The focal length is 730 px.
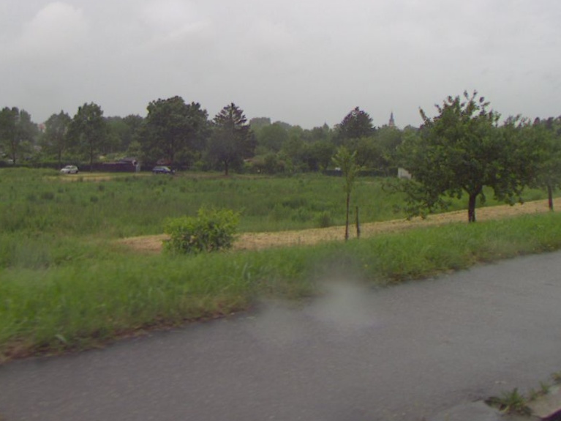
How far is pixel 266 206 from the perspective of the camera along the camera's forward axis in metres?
50.6

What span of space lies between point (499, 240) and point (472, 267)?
4.43 feet

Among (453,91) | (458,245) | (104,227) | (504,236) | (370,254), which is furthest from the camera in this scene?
(453,91)

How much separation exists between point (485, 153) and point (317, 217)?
12968 millimetres

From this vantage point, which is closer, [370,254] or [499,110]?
[370,254]

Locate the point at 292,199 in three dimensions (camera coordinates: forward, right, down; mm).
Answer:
(58656, 713, -899)

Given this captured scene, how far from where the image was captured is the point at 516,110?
36959 mm

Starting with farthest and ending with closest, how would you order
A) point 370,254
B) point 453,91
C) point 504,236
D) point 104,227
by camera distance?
point 453,91, point 104,227, point 504,236, point 370,254

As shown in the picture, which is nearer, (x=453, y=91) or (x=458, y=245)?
(x=458, y=245)

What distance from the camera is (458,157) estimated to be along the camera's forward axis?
36.4 m

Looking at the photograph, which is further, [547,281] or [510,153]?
[510,153]

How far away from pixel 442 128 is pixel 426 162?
92.7 inches

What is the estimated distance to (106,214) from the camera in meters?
38.5

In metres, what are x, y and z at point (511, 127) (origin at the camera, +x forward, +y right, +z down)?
(35.26, 10.18, -3.68)

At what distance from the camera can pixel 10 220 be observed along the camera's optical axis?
33.8 meters

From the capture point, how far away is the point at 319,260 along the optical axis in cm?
738

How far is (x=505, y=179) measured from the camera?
3561 centimetres

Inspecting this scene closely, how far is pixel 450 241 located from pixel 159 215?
30855 millimetres

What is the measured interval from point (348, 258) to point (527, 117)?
31205 mm

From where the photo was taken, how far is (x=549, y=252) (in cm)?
1010

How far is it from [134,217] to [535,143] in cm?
1929

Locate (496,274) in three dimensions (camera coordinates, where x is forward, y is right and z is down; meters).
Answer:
(8.12, 2.15, 0.62)

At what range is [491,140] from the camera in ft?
115
